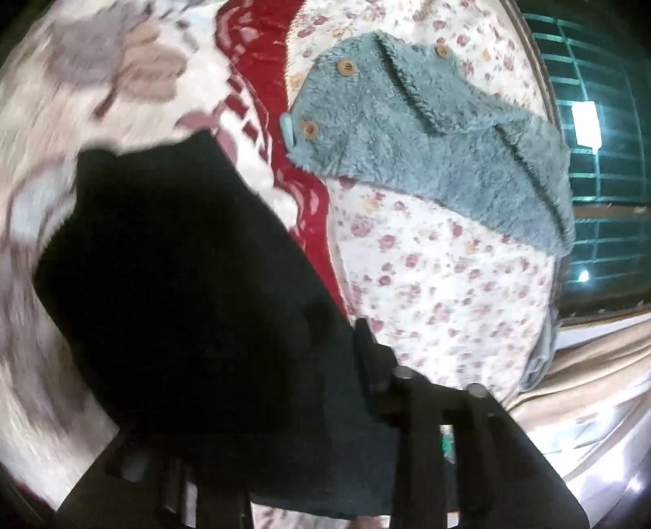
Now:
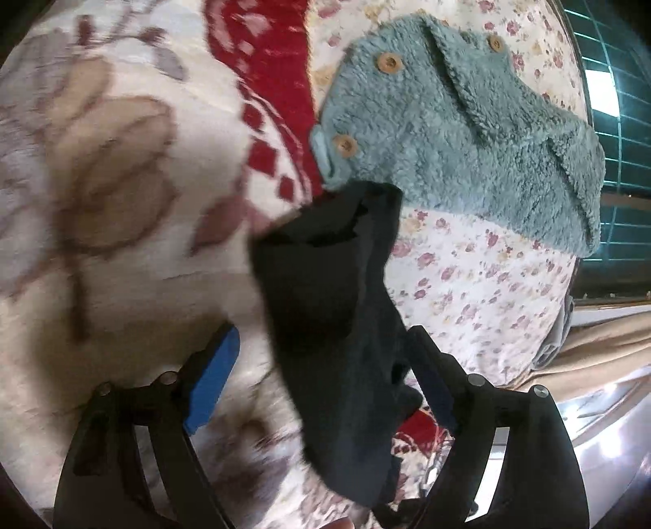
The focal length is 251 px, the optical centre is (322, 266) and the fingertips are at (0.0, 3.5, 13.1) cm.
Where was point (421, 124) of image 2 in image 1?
[372, 112]
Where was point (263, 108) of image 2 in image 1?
[244, 83]
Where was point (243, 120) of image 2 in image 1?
[228, 84]
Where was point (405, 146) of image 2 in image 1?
[358, 128]
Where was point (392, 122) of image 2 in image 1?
[348, 111]
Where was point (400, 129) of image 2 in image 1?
[354, 116]
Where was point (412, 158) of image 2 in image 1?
[364, 137]
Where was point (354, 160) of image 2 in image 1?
[315, 141]
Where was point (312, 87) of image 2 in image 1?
[287, 87]
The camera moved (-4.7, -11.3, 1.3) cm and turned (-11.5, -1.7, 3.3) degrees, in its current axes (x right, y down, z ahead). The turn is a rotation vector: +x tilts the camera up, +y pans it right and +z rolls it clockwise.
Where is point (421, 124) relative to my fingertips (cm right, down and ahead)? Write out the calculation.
Same point in image 1: (372, 112)
Lens distortion: too large to triangulate
Depth by eye ~ 23.4 cm
Right of the camera ~ 11.2 cm
Down from the camera ~ -16.0 cm
Offset = (right, down, depth) - fingertips = (11.2, -16.0, 23.4) - (0.0, 3.5, 13.1) = (11.2, -19.5, 10.3) cm
Between the fingers? no
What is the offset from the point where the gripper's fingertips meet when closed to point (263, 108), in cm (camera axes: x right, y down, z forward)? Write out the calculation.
Same point in image 1: (244, 83)
Lens distortion: too large to triangulate
Depth by eye ~ 15.5 cm
Right of the camera ~ -4.4 cm
Down from the camera ~ -11.6 cm
Offset = (right, down, depth) - fingertips = (-4.4, -11.6, 15.5) - (0.0, 3.5, 13.1) = (-4.4, -15.1, 2.4) cm
Between the fingers? no
